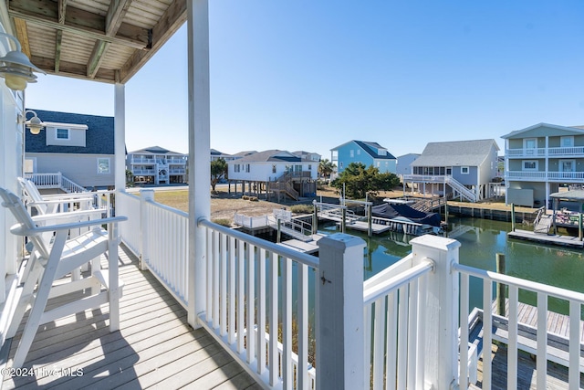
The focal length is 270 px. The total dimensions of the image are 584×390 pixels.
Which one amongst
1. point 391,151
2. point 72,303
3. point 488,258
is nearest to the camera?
point 72,303

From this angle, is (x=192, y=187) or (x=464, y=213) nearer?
(x=192, y=187)

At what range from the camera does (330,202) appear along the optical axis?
67.0 feet

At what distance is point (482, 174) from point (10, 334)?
25736 mm

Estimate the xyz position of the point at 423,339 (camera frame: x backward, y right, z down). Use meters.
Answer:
(-1.30, 0.64, 0.70)

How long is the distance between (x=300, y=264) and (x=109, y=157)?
18610 millimetres

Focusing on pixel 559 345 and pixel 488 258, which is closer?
pixel 559 345

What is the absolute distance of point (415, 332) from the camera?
1.25 meters

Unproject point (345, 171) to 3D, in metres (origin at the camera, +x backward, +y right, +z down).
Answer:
(-21.70, 4.34, -1.93)

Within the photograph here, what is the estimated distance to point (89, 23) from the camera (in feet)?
8.57

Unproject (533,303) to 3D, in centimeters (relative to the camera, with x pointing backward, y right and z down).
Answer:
(-698, 631, 284)

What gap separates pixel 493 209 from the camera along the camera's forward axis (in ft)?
56.1

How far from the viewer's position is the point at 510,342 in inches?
45.0

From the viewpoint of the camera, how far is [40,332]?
6.51ft

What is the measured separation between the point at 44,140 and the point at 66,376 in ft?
60.6

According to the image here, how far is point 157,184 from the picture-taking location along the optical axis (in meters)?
30.0

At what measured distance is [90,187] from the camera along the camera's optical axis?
52.4ft

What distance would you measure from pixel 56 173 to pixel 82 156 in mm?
2069

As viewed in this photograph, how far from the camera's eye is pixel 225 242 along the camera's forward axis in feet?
5.80

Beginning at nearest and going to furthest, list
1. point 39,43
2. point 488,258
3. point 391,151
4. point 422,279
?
point 422,279
point 39,43
point 488,258
point 391,151

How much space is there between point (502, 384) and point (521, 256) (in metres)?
10.4

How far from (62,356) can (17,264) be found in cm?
212

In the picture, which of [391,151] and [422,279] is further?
[391,151]
